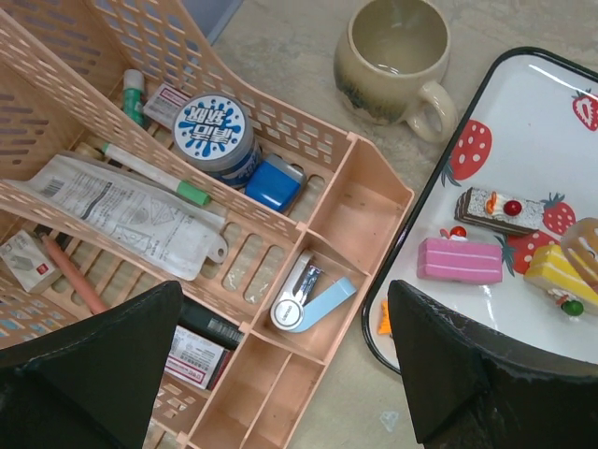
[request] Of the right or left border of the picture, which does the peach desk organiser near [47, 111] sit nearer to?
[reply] left
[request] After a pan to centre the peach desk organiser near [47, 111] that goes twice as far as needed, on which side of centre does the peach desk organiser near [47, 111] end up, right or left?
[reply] right
